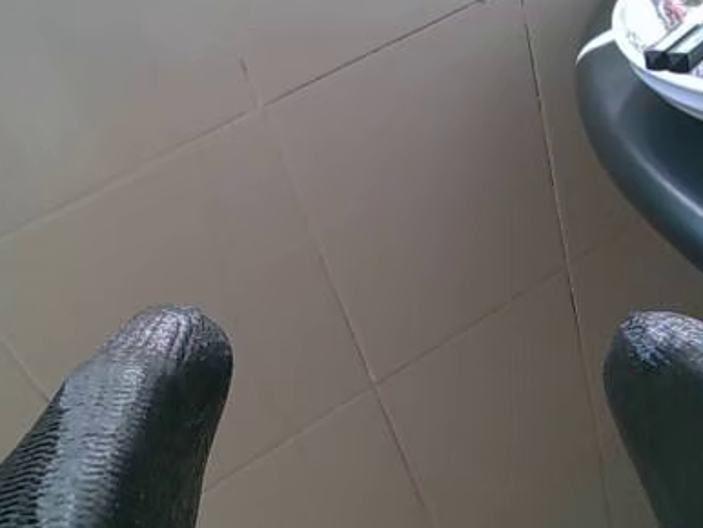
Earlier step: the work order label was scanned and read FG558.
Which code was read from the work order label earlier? FG558
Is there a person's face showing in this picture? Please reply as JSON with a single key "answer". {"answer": "no"}
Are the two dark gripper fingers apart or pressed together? Wide apart
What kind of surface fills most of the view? It is a plain brownish-grey tiled surface with thin lines between the tiles.
what is distance of the spot at (425, 399) to the camera
In cm, please. About 61.3 cm.
